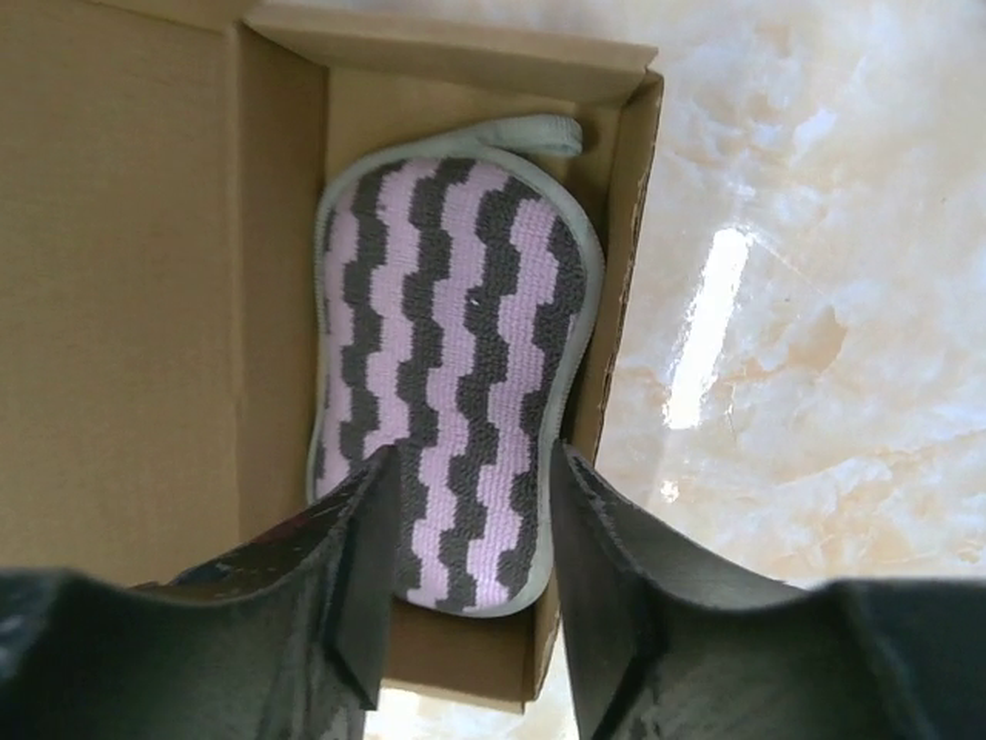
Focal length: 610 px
Q1. Toward which side of the frame must the striped pouch be moved to get to the box at (176, 131)? Say left or right.
A1. left

Q2. If you start at the box at (176, 131) and move toward the striped pouch in the picture, do you go down or up?
A2. down

Q3. Is it true that advancing the gripper 0.07 m would make its fingertips overshoot the box at (176, 131)?
A3. Yes

